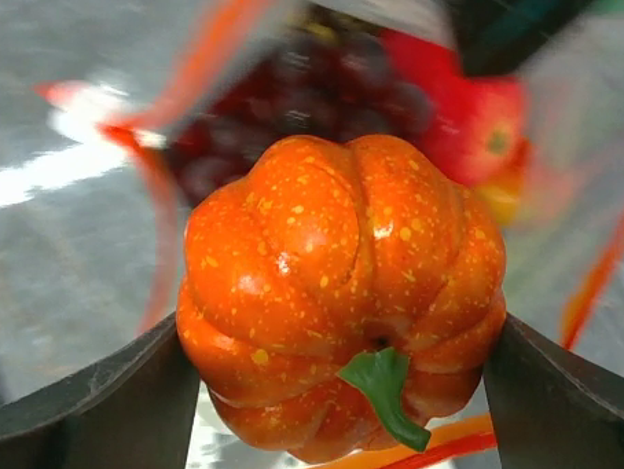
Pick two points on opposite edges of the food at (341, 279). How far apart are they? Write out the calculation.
Physical size ~ 7.3 cm
Opposite edges: (341, 146), (341, 455)
Apparent size = 455 - 146 = 309 px
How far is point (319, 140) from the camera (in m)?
0.115
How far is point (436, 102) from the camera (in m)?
0.219
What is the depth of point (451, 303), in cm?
11.2
